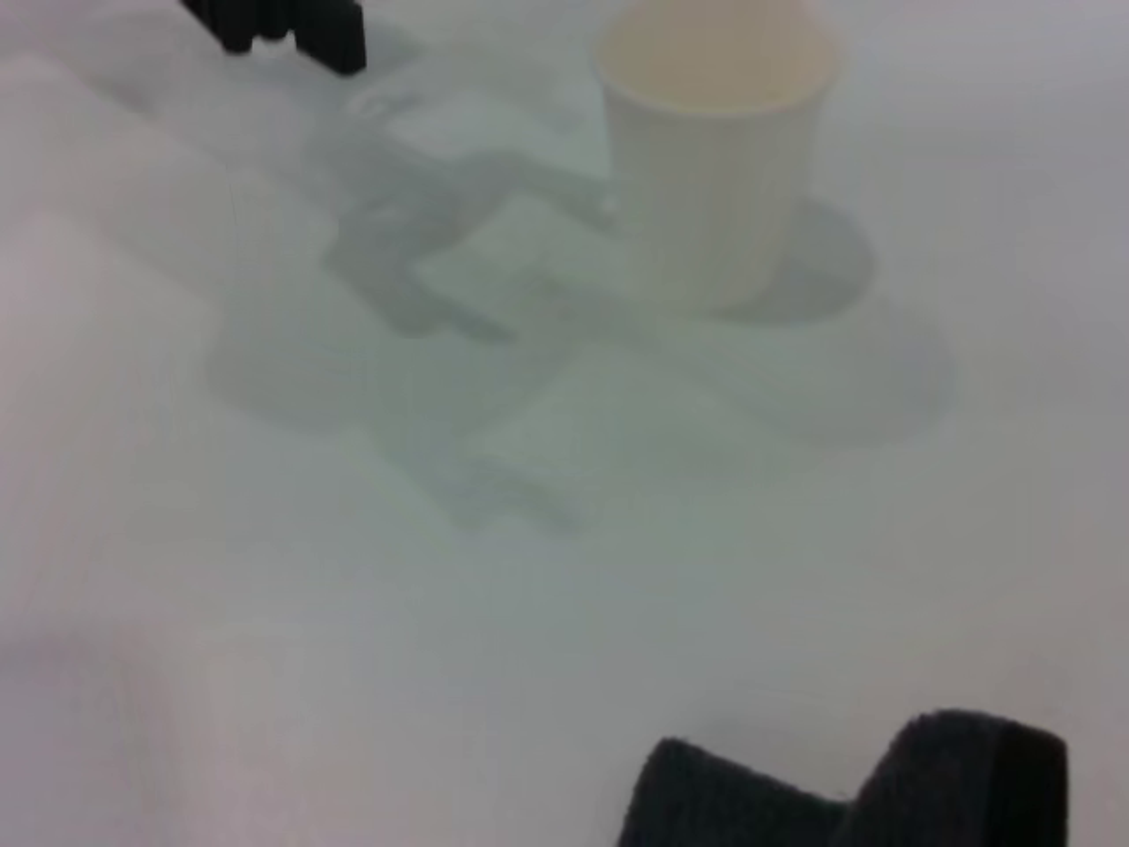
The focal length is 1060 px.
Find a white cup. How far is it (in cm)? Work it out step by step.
Position in the image: (715, 83)
Endpoints: (613, 156), (810, 156)
Size in the image = 810 − 613 = 197 px
True size ≈ 6.0 cm
Depth = focal length × true size / size in the image = 1060 × 6.0 / 197 = 32.3 cm
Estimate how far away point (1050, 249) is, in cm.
38.5
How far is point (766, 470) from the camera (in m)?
0.32
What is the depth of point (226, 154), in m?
0.43
